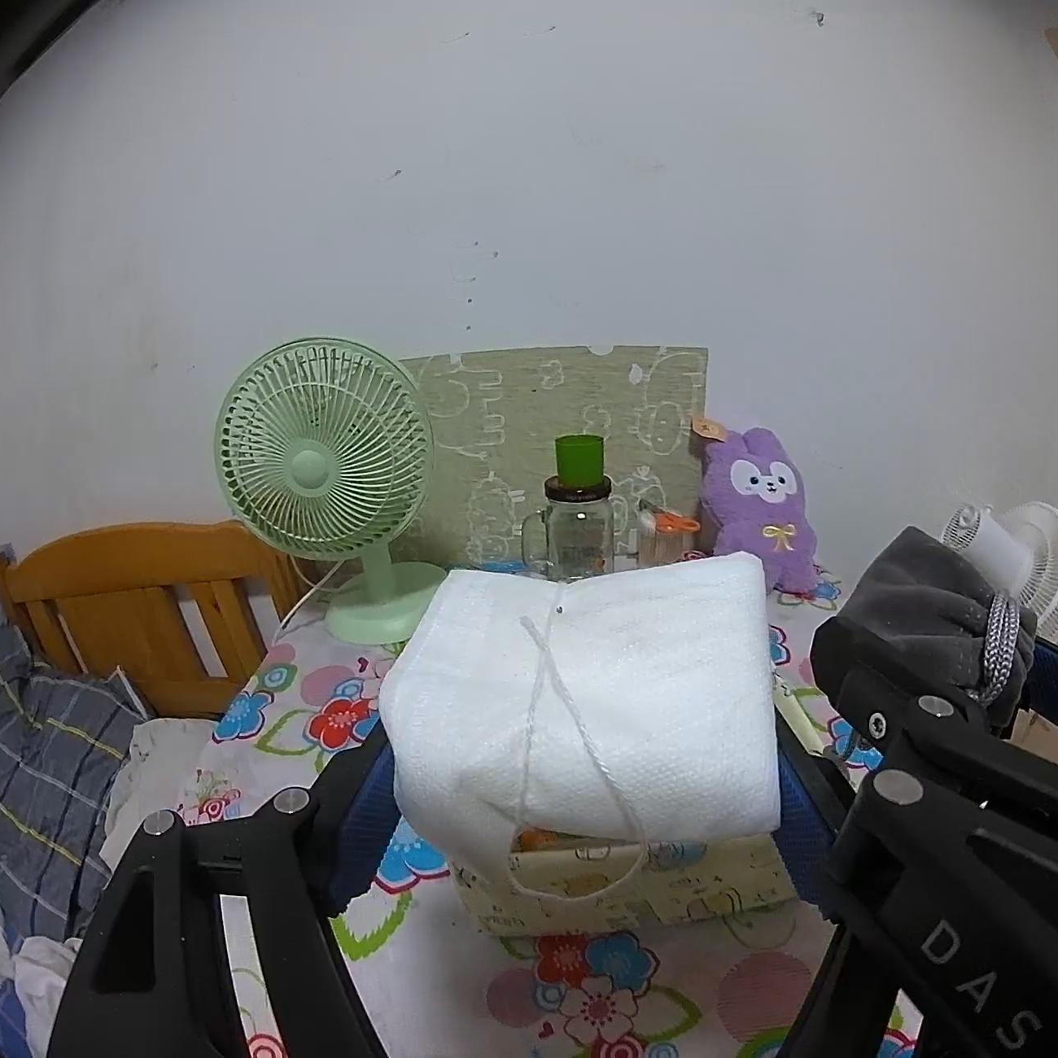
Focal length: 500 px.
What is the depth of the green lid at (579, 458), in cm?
52.9
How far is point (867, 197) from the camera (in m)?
0.483
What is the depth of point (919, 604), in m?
0.102
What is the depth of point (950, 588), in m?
0.102
